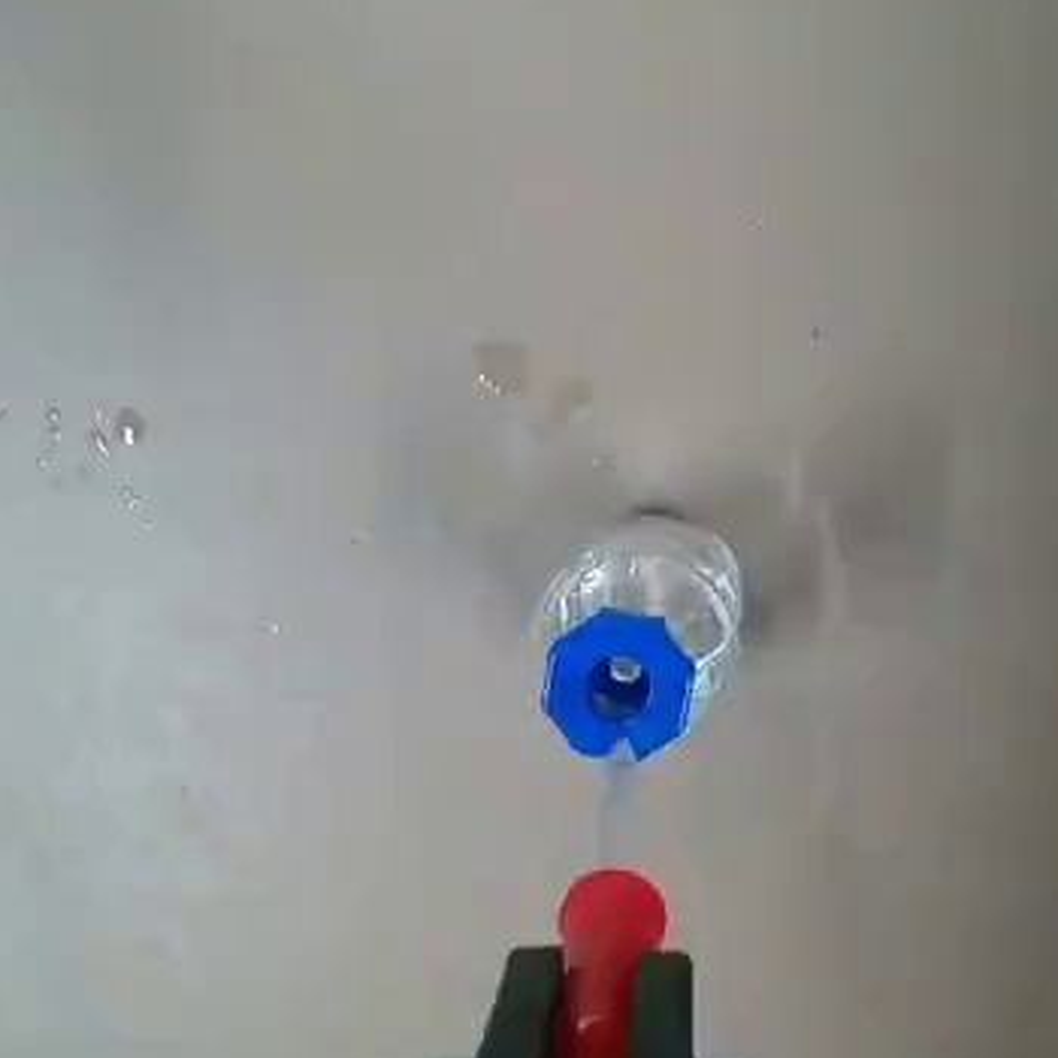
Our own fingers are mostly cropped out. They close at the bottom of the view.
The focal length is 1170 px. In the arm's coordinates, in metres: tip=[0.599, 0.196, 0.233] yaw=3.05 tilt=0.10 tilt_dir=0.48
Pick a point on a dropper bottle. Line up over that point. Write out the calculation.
Dropper bottle: pixel (639, 639)
Where the gripper would land: (679, 741)
Error right in the picture ≈ -0.009 m
Error up in the picture ≈ 0.024 m
Picture right, in the arm's axes = (cos(yaw), sin(yaw)) = (cos(3.05), sin(3.05)) = (-0.996, 0.091)
Picture up, in the arm's axes = (-sin(yaw), cos(yaw)) = (-0.091, -0.996)
Move = error right · picture right + error up · picture up = -0.009 · (-0.996, 0.091) + 0.024 · (-0.091, -0.996) = (0.007, -0.025) m
Target = tip + move = (0.599, 0.196) + (0.007, -0.025) = (0.606, 0.171) m
Distance to move = √(0.007² + (-0.025)²) = 0.026 m
Already lined up (within 0.02 m)? 0.026 ≥ 0.02, so no
